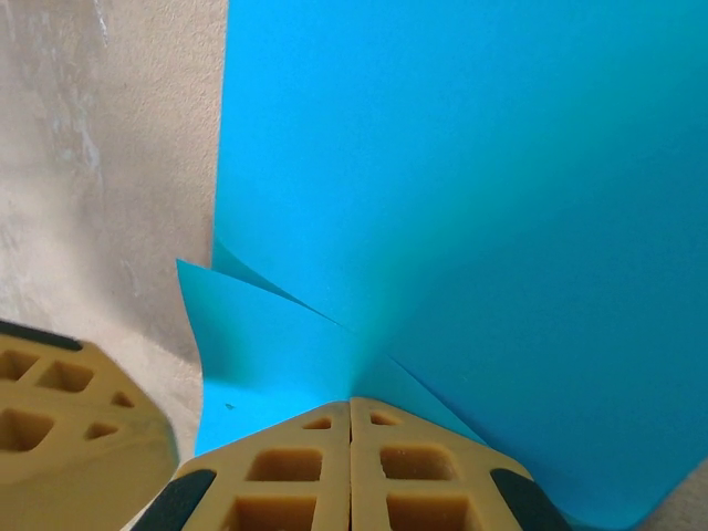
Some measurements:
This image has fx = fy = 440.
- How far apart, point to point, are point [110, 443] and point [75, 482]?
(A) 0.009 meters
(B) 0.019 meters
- (A) 0.009 meters
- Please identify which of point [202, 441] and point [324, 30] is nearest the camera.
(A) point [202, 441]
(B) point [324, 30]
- (B) point [324, 30]
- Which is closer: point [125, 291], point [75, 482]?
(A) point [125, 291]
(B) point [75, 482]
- (B) point [75, 482]
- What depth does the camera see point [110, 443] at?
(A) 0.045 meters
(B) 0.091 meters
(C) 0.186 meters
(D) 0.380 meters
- (B) 0.091 meters
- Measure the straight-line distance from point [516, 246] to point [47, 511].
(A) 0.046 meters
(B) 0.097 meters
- (B) 0.097 meters
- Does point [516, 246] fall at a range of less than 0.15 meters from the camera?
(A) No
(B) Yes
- (B) Yes
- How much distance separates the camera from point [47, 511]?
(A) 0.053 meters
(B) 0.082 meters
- (B) 0.082 meters
